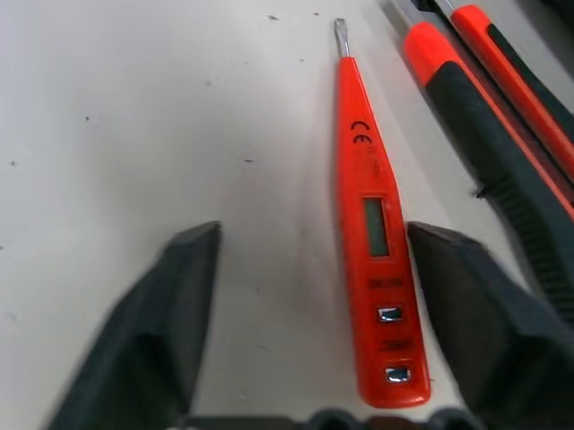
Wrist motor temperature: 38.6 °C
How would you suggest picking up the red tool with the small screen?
Grip the handle's sides, avoiding the screen
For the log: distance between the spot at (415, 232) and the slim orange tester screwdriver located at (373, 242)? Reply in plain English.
About 1.4 centimeters apart.
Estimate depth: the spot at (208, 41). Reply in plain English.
Maybe 11.9 centimeters.
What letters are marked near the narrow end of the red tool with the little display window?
The letters CE
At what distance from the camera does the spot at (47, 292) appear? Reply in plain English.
The spot at (47, 292) sits about 9.0 centimeters away.
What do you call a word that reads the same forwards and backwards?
A palindrome
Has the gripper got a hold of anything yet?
No, its fingers look open, with the red tool lying between them.
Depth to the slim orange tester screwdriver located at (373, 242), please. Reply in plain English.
Around 9.4 centimeters.
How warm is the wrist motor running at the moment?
38.6 °C
